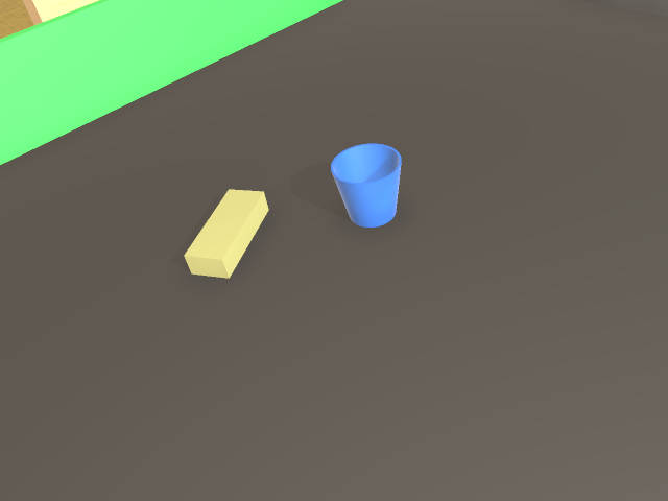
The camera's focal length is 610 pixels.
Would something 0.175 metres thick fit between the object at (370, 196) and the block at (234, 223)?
no
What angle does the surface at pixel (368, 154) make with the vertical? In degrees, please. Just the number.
10
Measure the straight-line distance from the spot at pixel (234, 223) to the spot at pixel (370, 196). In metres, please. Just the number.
0.180
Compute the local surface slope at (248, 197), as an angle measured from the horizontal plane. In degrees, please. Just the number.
0
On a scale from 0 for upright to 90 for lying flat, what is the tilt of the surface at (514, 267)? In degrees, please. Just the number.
90
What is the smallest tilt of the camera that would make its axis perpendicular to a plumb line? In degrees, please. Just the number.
41
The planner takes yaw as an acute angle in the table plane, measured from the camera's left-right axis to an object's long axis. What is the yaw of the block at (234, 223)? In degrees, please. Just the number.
73
